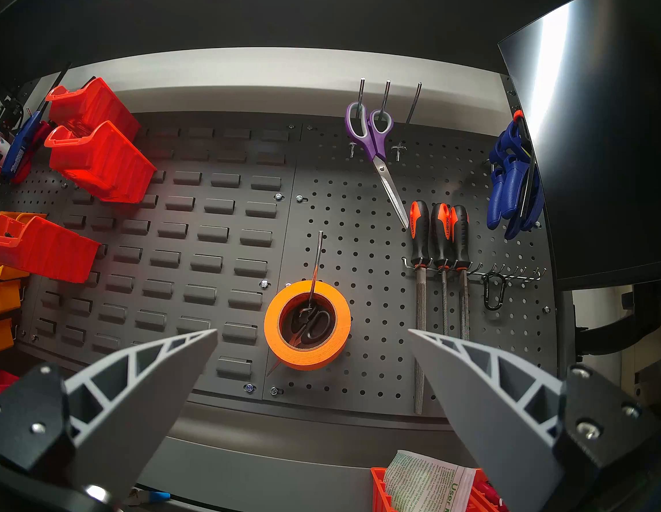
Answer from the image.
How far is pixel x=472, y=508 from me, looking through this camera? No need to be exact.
It's 24 cm away.

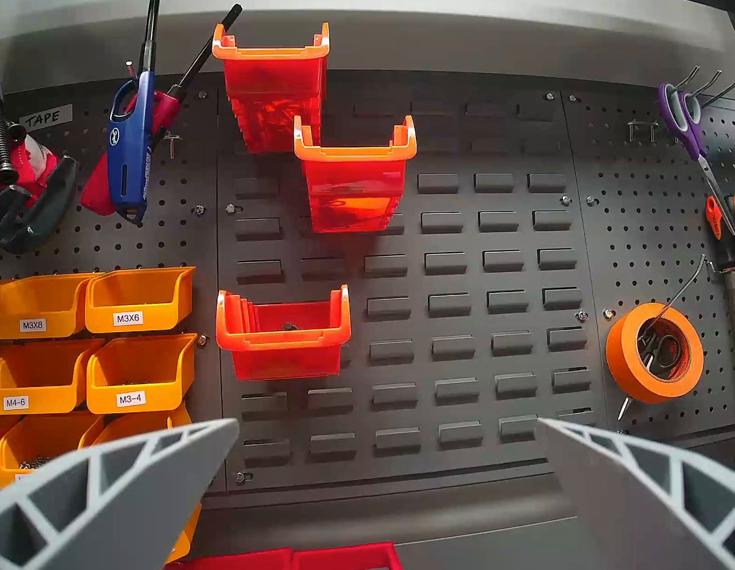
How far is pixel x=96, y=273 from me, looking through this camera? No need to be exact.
It's 50 cm away.

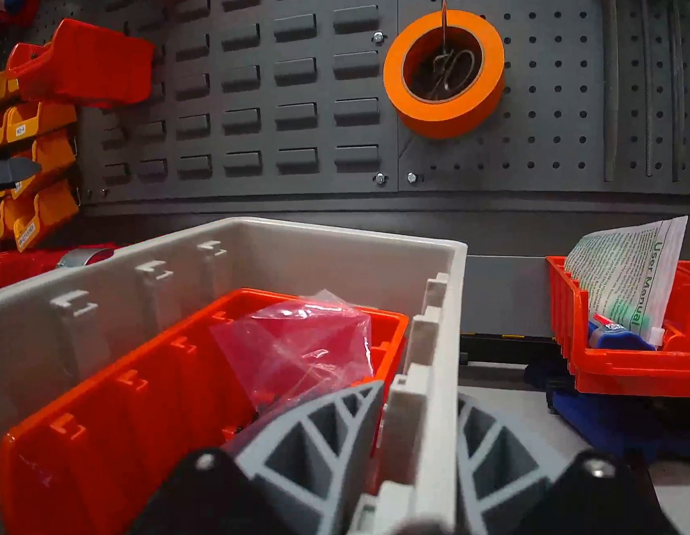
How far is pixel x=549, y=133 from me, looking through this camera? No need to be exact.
It's 37 cm away.

